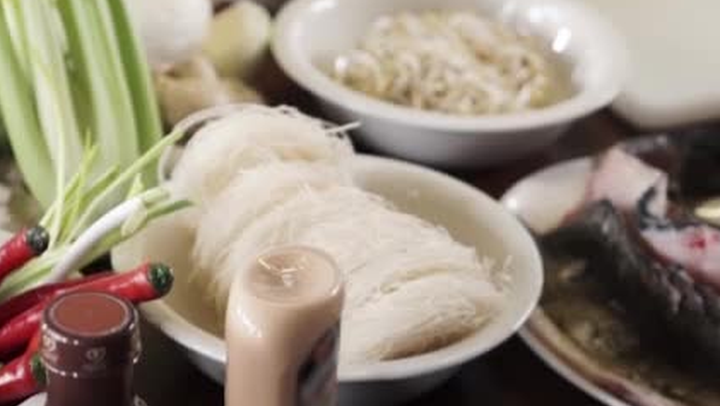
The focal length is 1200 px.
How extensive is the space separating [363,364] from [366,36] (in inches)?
23.3

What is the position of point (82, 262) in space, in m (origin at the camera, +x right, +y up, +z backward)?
(-0.19, -0.04, -0.81)

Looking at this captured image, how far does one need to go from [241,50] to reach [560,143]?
0.33 metres

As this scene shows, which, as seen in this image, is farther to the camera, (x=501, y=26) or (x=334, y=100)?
(x=501, y=26)

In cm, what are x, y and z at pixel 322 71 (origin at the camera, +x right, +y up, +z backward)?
(-4, 14, -125)

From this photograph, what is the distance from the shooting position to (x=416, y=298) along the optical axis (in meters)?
0.79

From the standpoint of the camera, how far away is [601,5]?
1528mm

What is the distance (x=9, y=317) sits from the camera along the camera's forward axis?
0.77 metres

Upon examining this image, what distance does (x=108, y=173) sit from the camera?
0.85 metres

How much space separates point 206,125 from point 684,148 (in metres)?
0.44

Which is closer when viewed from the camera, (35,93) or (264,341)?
(264,341)

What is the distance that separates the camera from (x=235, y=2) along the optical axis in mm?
1388

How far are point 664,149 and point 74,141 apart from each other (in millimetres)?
518

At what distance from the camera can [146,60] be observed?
102 centimetres

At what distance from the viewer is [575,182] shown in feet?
3.51

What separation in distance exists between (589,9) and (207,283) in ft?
2.10

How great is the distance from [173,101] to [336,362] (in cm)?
52

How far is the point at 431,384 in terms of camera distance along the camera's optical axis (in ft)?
2.74

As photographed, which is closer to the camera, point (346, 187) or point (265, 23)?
point (346, 187)

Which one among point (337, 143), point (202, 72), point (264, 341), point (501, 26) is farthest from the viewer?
point (501, 26)

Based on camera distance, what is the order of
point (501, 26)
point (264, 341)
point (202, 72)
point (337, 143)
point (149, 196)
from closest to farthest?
point (264, 341)
point (149, 196)
point (337, 143)
point (202, 72)
point (501, 26)

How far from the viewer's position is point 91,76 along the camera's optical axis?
38.0 inches

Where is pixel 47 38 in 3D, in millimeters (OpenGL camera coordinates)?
(-246, 129, -937)
